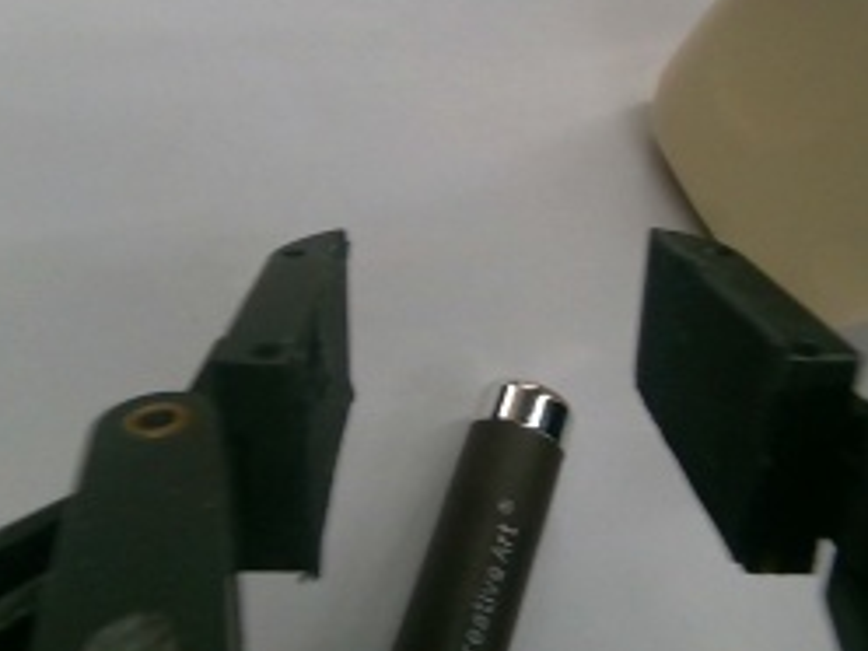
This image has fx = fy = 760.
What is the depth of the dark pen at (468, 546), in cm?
13.5
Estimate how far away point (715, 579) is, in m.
0.160
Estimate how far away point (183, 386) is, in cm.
14.8
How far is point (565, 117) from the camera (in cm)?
21.1
